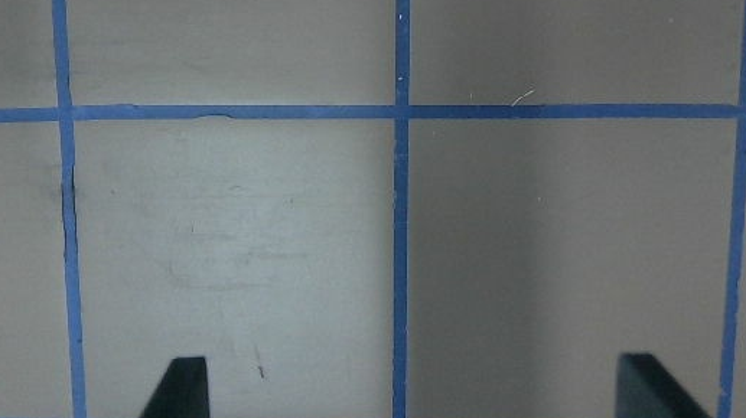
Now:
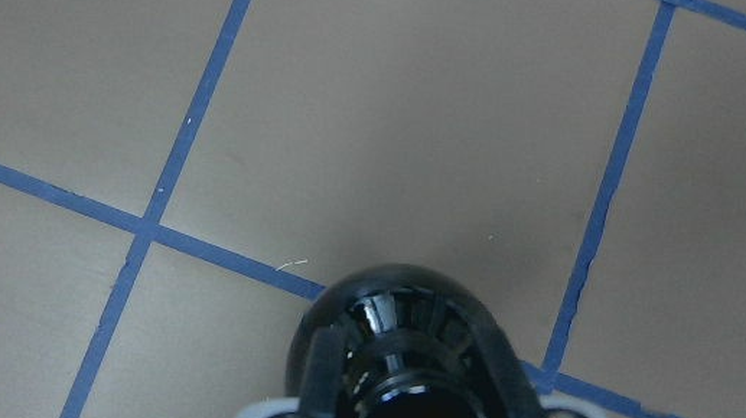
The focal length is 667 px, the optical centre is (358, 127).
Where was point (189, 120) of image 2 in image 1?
[400, 16]
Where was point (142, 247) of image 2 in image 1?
[403, 126]
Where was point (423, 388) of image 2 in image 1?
moved
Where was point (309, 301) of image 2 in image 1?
[545, 119]
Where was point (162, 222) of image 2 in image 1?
[410, 102]
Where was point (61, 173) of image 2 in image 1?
[318, 94]
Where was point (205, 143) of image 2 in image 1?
[419, 30]
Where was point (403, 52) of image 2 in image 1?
out of view
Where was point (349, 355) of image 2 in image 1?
moved
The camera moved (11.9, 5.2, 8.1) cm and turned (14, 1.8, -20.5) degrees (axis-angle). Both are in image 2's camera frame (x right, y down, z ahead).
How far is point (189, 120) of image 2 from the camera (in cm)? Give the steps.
Match in image 1: (400, 16)
Lens distortion: small
Corrected for the turn = (400, 16) rotated by (-14, -1.8, 20.5) degrees = (386, 195)
Disparity in x = 386 - 189 = 197 px
Pixels from centre = 386 - 358 = 28 px
Depth = (focal length · move right - pixels from centre · move ahead) / disparity = (667 · 11.9 - 28 · 8.1) / 197 = (7937.3 - 226.8) / 197 = 7710.5 / 197 = 39.1 cm
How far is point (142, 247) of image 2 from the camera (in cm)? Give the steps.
Match in image 1: (403, 126)
Lens distortion: small
Corrected for the turn = (403, 126) rotated by (-14, -1.8, 20.5) degrees = (351, 301)
Disparity in x = 351 - 142 = 209 px
Pixels from centre = 351 - 358 = -7 px
Depth = (focal length · move right - pixels from centre · move ahead) / disparity = (667 · 11.9 - (-7) · 8.1) / 209 = (7937.3 - (-56.7)) / 209 = 7994 / 209 = 38.2 cm
